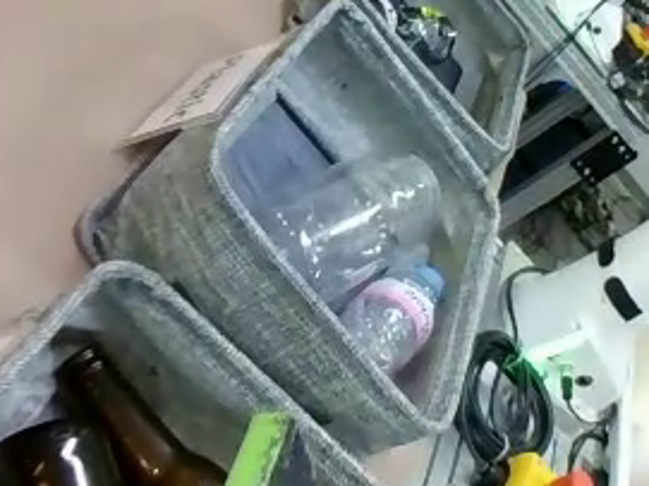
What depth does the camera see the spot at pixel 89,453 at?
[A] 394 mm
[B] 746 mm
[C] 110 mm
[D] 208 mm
A
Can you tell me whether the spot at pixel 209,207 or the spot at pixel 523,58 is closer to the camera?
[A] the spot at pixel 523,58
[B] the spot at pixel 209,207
B
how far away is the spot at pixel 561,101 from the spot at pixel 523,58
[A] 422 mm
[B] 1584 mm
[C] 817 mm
B
